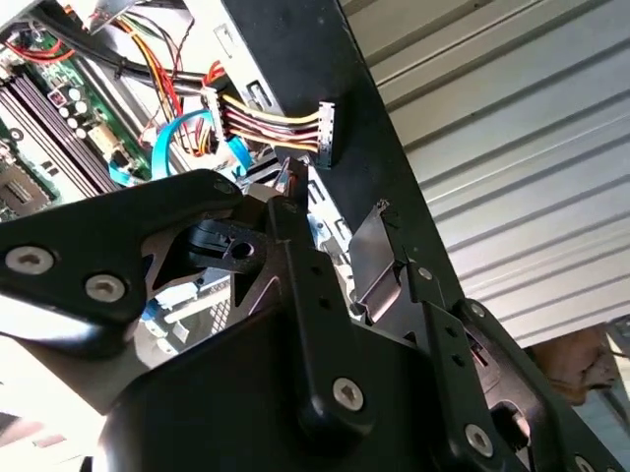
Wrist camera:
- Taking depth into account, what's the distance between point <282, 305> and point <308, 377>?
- 22 mm.
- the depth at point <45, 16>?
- 199 mm.
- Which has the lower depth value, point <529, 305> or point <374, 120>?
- Point <374, 120>.
